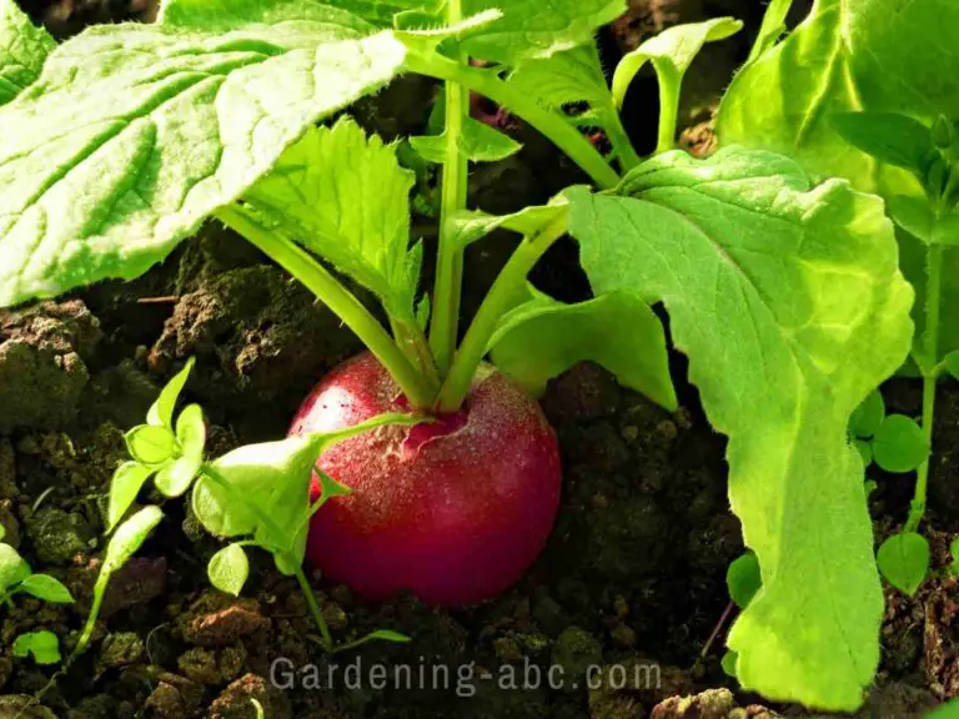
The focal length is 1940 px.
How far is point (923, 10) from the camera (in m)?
0.22
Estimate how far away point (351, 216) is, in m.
0.21
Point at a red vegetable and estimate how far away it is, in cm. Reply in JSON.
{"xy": [432, 489], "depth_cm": 22.6}
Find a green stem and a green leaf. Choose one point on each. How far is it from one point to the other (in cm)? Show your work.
Green stem: at (928, 377), depth ≈ 22.9 cm
Green leaf: at (773, 381), depth ≈ 19.5 cm
Gap in the image plane ≈ 2.3 cm
Depth gap = 22.9 - 19.5 = 3.4 cm
Total distance = sqrt(gap in the image plane^2 + depth gap^2) = sqrt(2.3^2 + 3.4^2) = 4.1 cm
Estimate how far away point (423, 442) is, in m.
0.23
